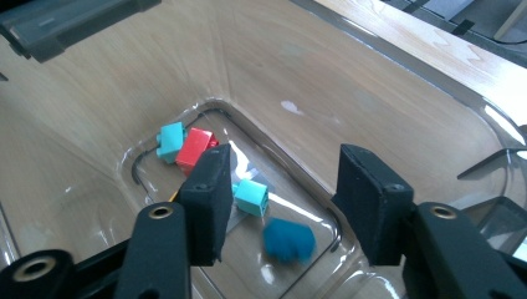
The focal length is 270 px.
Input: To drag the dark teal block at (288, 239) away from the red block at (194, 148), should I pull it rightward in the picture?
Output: Yes
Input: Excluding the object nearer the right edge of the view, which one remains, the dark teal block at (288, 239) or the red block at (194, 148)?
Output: The red block
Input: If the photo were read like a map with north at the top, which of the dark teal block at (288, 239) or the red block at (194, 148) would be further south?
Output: The dark teal block
